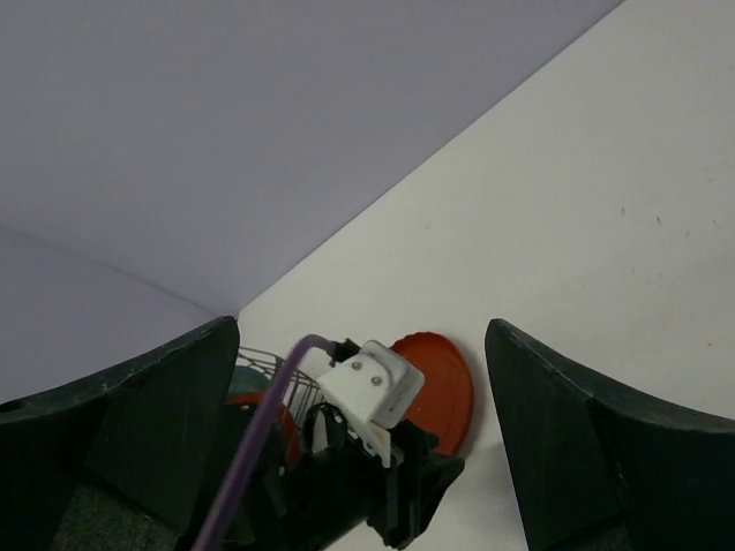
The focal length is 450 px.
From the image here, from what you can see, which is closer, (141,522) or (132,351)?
(141,522)

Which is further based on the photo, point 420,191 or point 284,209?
point 284,209

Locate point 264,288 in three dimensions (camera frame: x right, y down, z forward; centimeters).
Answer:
(-22.6, 2.9, 100.3)

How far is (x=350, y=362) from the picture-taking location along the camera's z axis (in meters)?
0.293

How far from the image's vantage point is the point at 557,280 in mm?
451

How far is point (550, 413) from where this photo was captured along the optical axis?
9.3 cm

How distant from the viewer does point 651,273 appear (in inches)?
15.10

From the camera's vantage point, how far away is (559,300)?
0.441m

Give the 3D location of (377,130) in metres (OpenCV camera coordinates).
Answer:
(0.016, -0.225, 0.702)

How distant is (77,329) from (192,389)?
91.0 centimetres

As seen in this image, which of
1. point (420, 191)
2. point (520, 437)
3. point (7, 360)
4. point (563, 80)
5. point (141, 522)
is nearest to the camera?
point (141, 522)

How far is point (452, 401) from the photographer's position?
48.2 centimetres

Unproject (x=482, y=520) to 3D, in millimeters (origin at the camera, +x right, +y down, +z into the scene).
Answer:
(104, 220, 402)

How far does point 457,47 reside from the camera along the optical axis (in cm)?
60.4

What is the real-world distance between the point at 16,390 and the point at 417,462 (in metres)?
0.767

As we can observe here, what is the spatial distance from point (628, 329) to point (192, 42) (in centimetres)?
62.0

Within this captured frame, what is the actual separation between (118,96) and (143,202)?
0.682 feet

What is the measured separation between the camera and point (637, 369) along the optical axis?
35.9cm

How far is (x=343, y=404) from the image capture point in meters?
0.283

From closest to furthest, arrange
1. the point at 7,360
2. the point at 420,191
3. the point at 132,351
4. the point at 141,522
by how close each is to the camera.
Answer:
1. the point at 141,522
2. the point at 420,191
3. the point at 7,360
4. the point at 132,351

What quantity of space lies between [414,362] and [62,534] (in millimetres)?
494

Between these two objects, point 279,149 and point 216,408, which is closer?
point 216,408

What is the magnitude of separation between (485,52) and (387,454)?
21.57 inches
